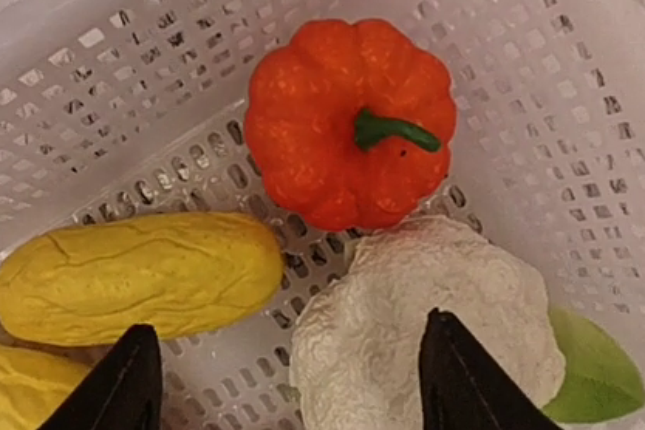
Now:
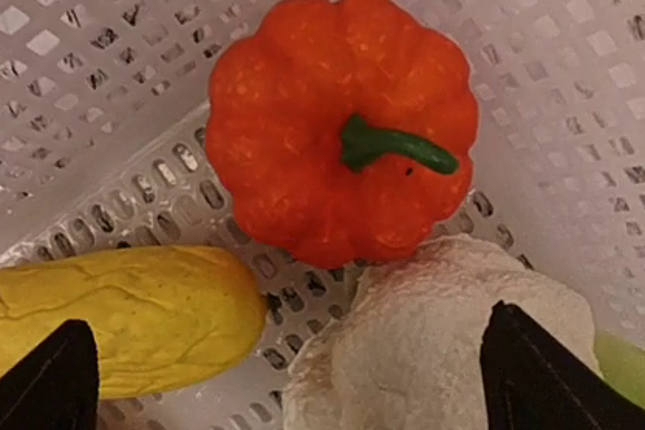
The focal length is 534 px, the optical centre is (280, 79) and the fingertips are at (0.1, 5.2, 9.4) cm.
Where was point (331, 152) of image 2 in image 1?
[346, 135]
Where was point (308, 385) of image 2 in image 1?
[316, 327]
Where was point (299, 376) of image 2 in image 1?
[307, 321]
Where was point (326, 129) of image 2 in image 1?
[343, 118]
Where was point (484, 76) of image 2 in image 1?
[462, 90]
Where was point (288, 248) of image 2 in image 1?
[308, 210]
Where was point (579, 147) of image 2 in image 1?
[535, 148]
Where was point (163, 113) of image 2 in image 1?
[203, 108]
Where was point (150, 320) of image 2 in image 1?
[197, 264]
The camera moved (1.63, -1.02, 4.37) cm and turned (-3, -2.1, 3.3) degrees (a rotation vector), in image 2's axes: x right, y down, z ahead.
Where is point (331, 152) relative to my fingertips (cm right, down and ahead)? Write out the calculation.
In image 1: (346, 135)
Lens distortion: small
Without the rotation = (346, 135) rotated by (3, 2.1, -3.3) degrees = (368, 103)
Disparity in y = 103 - 152 = -49 px
Pixels from centre = 103 - 79 = 24 px
Depth = (focal length * move down - pixels from centre * move ahead) / disparity = (534 * (-1.02) - 24 * 4.37) / (-49) = (-544.68 - 104.88) / (-49) = -649.56 / (-49) = 13.3 cm
Right of the camera = (x - centre x) * depth / focal length = (331 - 280) * 13.3 / 534 = 1.3 cm
Down from the camera = (y - centre y) * depth / focal length = (152 - 79) * 13.3 / 534 = 1.8 cm
From the fingertips = (right, down, depth) - fingertips = (1.3, 1.8, 13.3) - (0.1, 5.2, 9.4) = (1.2, -3.4, 3.9) cm
Between the fingers? no
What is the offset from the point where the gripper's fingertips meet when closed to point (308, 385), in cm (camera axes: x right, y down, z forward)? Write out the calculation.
In image 1: (316, 327)
Lens distortion: too large to triangulate
Depth: about 13.6 cm
Right of the camera: about 0.8 cm
Down from the camera: about 8.8 cm
From the fingertips = (right, down, depth) - fingertips = (0.8, 8.8, 13.6) - (0.1, 5.2, 9.4) = (0.7, 3.6, 4.2) cm
Between the fingers? no
